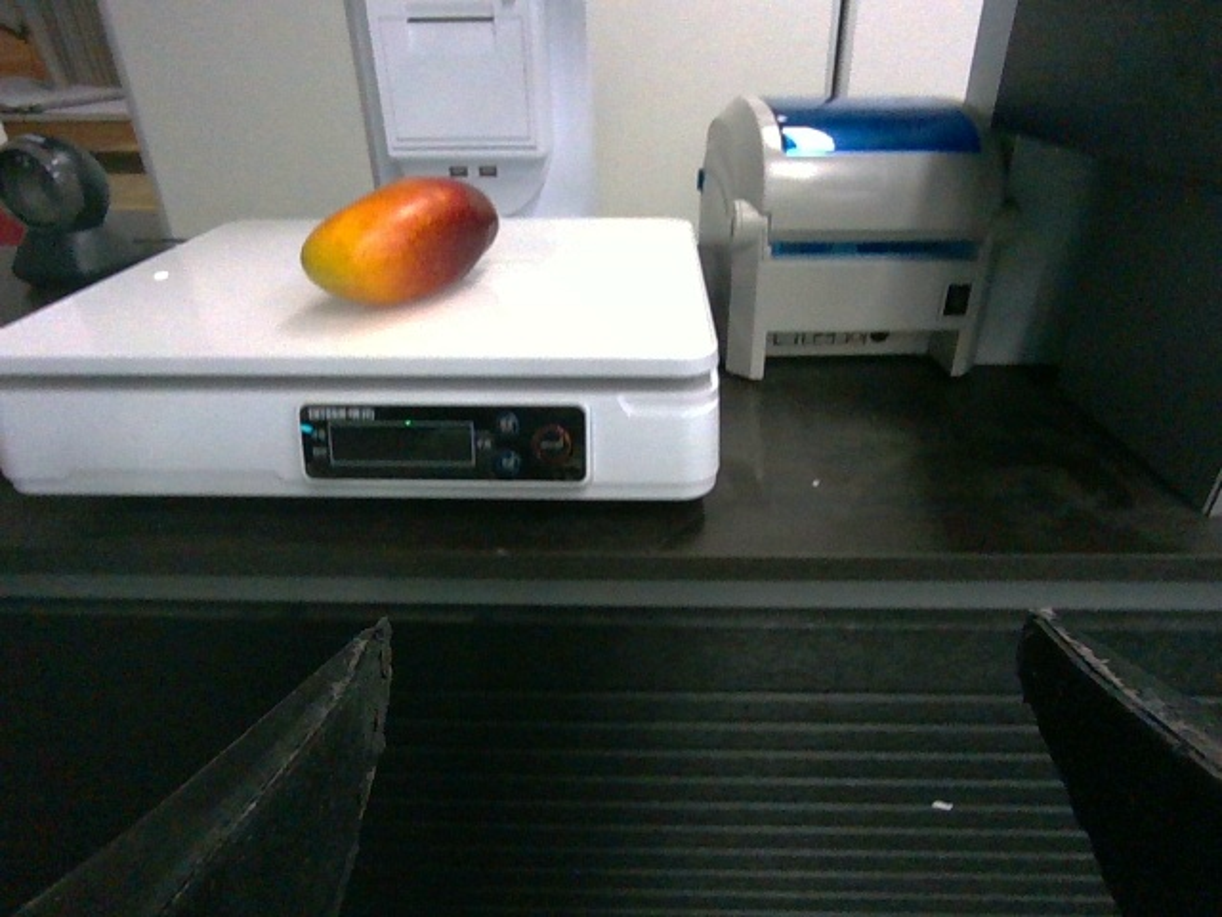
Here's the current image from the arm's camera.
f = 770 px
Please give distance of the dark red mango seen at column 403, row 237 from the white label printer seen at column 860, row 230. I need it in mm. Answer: 284mm.
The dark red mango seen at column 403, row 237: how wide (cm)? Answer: 5.7cm.
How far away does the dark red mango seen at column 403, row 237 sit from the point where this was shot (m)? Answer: 0.380m.
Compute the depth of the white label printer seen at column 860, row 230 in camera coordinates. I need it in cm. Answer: 48.8cm.
